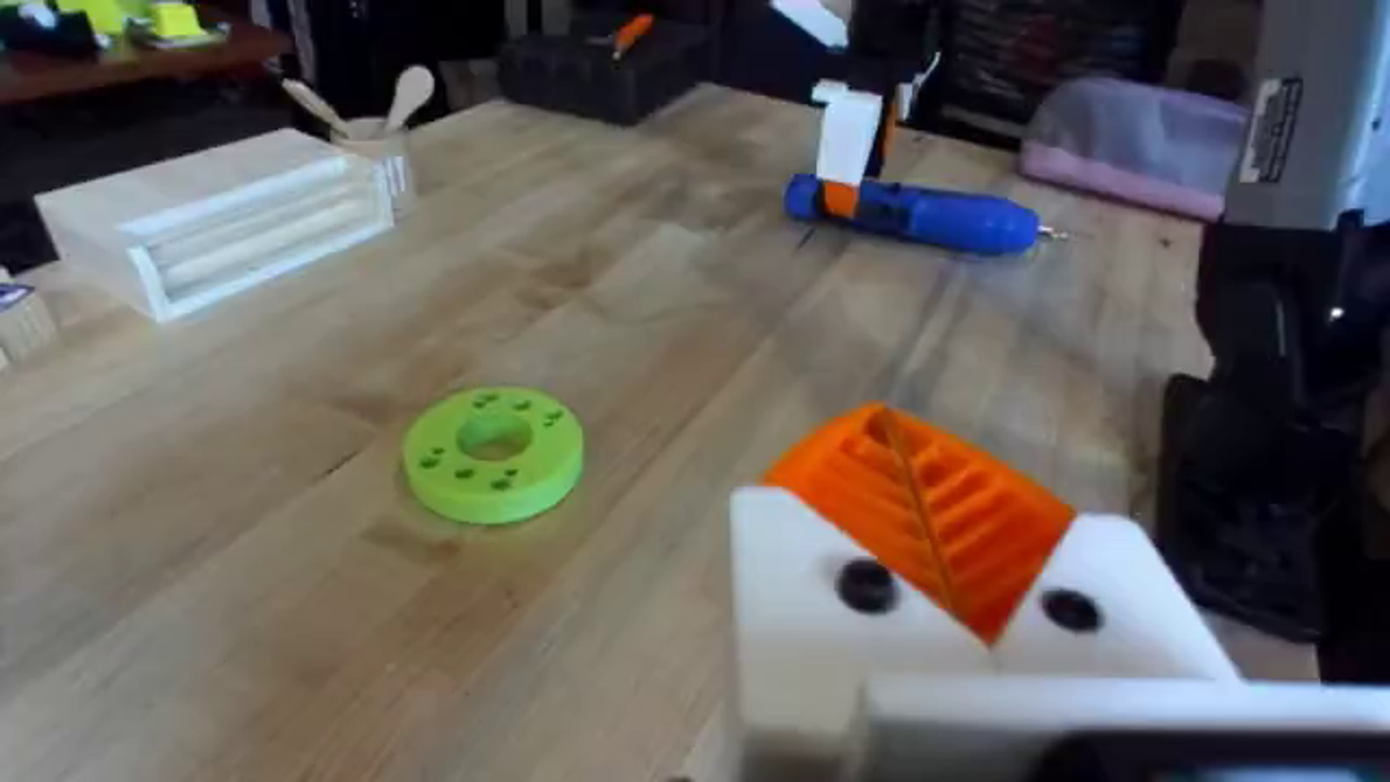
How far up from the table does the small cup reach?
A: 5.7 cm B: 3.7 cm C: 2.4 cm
A
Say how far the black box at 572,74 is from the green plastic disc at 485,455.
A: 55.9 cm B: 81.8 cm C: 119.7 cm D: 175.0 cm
A
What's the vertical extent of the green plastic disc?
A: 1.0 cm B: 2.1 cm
B
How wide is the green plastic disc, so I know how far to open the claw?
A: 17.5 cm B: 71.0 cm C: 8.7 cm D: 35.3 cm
C
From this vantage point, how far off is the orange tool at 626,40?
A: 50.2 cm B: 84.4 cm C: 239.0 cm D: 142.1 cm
B
